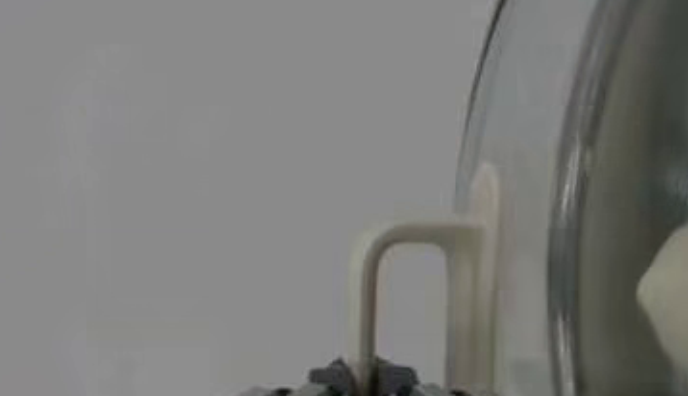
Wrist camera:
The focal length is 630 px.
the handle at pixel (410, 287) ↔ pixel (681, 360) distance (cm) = 29.2
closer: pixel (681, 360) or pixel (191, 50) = pixel (681, 360)
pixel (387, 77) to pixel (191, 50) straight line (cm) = 16.8
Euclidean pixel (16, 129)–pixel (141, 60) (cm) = 12.1
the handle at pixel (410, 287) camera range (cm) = 54.2
